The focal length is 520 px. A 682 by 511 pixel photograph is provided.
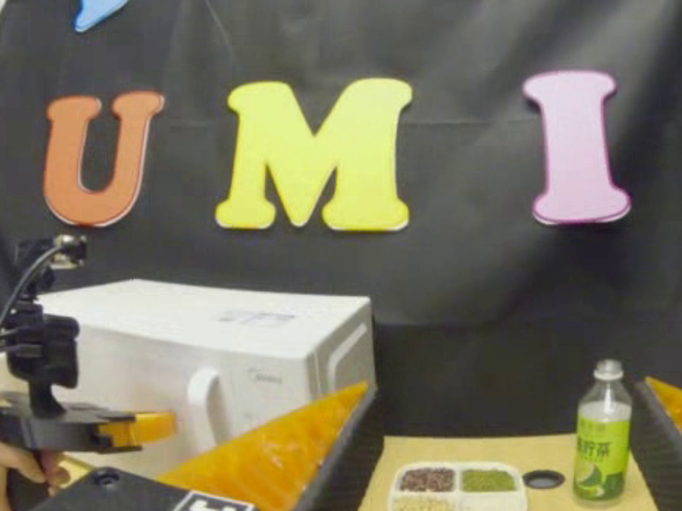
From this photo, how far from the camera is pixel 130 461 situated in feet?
1.869

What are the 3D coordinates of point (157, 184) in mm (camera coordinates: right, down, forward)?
(-373, -145, 951)

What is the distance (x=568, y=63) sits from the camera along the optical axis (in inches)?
30.09

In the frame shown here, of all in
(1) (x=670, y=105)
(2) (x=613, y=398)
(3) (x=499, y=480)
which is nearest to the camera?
(2) (x=613, y=398)

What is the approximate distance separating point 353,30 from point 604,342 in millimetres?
795

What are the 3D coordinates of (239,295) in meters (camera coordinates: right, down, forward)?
(-0.165, 0.074, 0.792)

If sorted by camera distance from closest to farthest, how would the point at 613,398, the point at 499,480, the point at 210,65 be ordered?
1. the point at 613,398
2. the point at 499,480
3. the point at 210,65

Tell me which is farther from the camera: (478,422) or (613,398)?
(478,422)

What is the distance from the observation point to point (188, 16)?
0.919 meters

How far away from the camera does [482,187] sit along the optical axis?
80.5 centimetres

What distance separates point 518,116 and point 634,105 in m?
0.214

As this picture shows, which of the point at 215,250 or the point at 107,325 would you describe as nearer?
the point at 107,325

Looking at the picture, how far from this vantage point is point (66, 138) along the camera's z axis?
39.14 inches

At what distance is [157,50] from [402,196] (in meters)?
0.635

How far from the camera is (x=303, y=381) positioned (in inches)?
19.02

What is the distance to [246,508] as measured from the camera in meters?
0.083

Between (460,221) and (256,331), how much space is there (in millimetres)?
421

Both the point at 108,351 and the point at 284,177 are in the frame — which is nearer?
the point at 108,351

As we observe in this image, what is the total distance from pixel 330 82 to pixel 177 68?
1.105 ft

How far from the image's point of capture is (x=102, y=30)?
0.970 metres

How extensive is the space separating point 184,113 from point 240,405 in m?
0.677

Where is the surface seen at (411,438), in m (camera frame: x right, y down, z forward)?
(0.100, 0.355, 0.804)

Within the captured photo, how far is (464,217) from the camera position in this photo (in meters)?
0.814
